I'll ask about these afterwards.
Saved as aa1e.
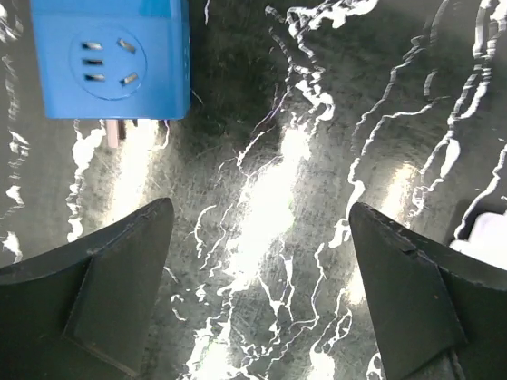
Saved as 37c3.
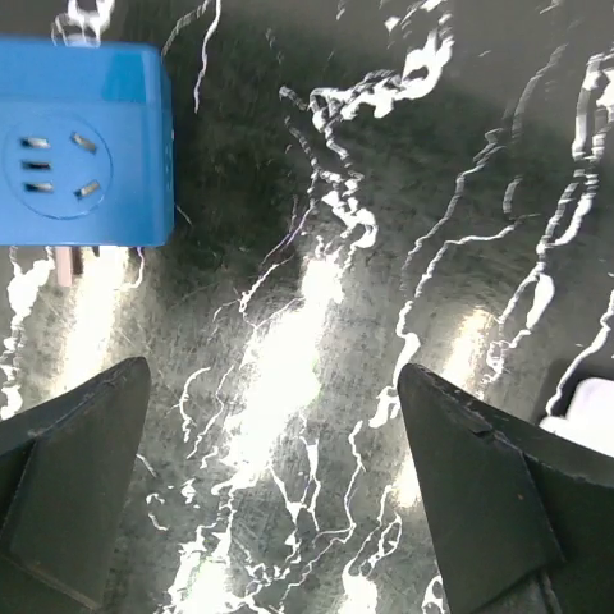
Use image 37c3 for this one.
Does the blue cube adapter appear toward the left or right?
left

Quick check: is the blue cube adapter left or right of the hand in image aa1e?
left

